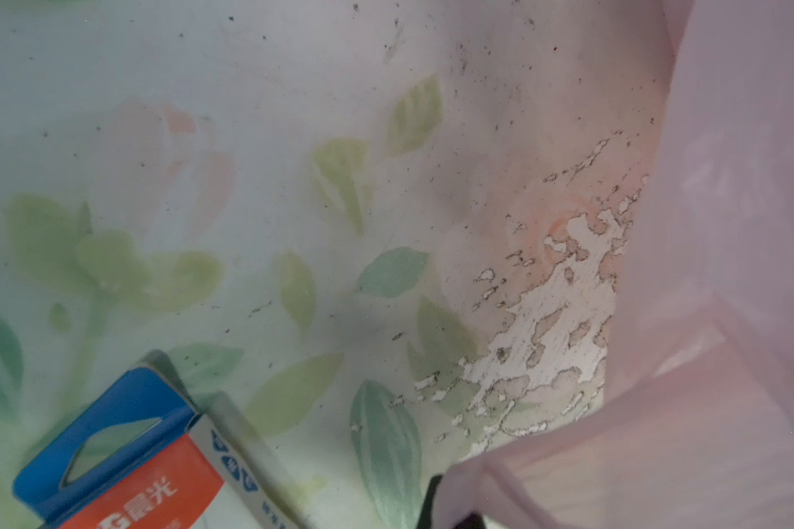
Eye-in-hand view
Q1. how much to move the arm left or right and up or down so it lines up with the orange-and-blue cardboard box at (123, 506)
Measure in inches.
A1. left: 3.4 / down: 0.4

